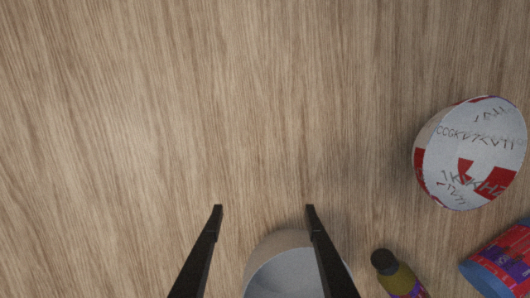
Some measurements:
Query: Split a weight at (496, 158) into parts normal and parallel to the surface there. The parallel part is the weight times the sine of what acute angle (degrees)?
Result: About 60 deg.
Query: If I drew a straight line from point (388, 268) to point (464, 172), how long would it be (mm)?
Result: About 154mm.
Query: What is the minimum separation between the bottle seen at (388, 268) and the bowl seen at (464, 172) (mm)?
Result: About 84mm.
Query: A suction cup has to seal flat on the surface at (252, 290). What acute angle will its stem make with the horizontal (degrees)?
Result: About 22 deg.
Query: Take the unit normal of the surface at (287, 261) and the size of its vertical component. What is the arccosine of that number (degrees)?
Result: About 0 deg.
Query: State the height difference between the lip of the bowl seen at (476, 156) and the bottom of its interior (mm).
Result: About 46mm.
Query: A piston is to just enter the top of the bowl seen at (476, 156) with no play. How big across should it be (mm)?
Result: About 124mm.
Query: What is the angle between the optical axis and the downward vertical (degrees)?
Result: About 15 deg.
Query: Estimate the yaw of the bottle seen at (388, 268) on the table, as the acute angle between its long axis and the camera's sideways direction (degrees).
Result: About 52 deg.
